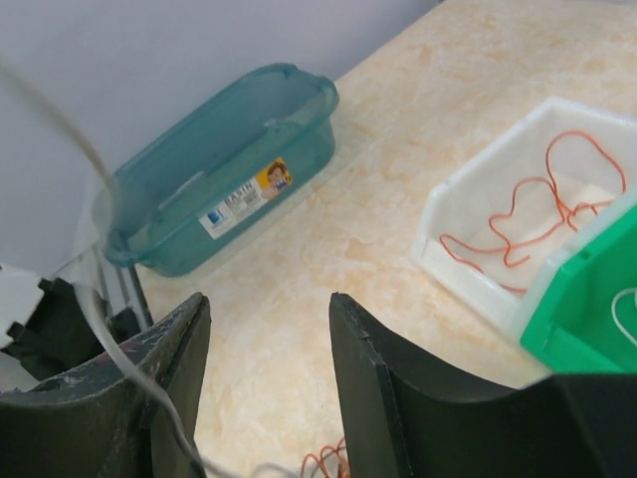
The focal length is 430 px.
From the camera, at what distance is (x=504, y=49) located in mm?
598

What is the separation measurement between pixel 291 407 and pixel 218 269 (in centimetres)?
21.9

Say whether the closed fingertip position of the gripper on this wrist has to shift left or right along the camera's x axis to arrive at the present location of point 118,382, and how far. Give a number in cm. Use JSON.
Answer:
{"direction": "left", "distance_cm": 1.8}

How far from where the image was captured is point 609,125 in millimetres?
354

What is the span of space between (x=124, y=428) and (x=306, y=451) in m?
0.32

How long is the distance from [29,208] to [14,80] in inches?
7.44

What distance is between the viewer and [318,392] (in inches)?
15.03

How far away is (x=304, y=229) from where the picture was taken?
1.723ft

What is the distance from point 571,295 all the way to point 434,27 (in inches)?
22.14

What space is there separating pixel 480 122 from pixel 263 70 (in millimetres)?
336

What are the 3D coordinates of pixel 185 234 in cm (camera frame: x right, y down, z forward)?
(-15.9, -0.5, 50.3)

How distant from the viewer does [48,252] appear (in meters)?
0.67

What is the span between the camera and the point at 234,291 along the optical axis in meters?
0.50

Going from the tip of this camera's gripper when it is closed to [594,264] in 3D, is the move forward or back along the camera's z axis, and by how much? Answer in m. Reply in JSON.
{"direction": "forward", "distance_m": 0.138}

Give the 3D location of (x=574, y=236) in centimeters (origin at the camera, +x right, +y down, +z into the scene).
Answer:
(16.9, -0.2, 29.8)

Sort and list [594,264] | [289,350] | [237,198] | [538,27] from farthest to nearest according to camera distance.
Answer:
[538,27] > [237,198] > [289,350] > [594,264]

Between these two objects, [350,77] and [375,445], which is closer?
[375,445]

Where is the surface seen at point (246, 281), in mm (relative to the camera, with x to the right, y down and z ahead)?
(-87, 50, 507)

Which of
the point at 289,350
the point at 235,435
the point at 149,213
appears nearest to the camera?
the point at 235,435

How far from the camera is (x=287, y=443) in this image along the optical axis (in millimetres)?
362

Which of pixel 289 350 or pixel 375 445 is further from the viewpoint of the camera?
pixel 289 350

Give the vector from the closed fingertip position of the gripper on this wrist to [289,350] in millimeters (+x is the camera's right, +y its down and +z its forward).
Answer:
(-13, 88, 274)

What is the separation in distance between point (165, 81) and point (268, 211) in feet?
0.89

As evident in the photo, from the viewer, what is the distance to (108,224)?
675 millimetres

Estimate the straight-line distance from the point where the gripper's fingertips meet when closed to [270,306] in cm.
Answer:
32.6

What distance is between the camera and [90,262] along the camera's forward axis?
26.32 inches
